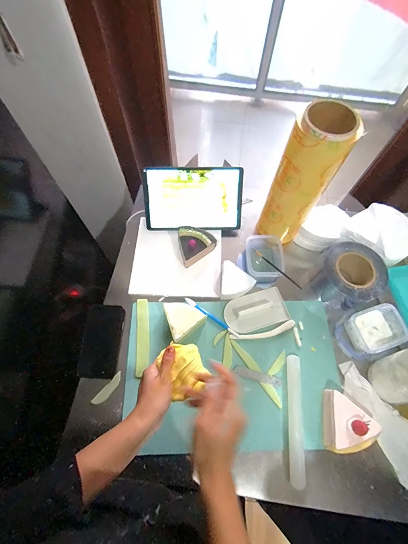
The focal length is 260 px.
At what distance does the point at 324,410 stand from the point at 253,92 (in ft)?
6.53

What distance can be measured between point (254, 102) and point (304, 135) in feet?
5.66

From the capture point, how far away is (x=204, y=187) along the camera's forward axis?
62.3 cm

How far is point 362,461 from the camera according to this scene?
0.48 meters

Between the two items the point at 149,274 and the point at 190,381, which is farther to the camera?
the point at 149,274

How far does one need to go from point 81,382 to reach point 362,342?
569 mm

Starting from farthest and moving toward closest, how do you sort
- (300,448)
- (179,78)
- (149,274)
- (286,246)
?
(179,78) → (286,246) → (149,274) → (300,448)

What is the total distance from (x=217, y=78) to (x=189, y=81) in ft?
0.66

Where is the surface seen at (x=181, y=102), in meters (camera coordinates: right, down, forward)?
(-0.164, -1.246, 1.918)

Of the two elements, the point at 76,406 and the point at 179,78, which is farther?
the point at 179,78

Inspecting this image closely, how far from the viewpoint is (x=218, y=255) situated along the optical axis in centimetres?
64.8

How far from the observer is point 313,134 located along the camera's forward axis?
40.5 centimetres

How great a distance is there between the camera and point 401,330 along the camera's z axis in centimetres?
54.1

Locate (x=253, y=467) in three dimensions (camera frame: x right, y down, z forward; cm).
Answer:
(9.2, 36.0, 48.2)

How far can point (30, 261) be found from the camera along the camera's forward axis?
2.205 feet

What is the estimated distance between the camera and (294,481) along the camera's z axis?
463mm

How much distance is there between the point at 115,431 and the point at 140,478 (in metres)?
0.18

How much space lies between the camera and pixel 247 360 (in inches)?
21.66

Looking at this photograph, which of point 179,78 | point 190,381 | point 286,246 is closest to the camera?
point 190,381

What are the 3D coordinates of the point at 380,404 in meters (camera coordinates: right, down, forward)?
(0.352, 0.264, 0.519)

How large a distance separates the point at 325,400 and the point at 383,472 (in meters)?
0.14

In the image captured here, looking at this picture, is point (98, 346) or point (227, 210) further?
point (227, 210)

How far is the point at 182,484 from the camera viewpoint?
43.9cm
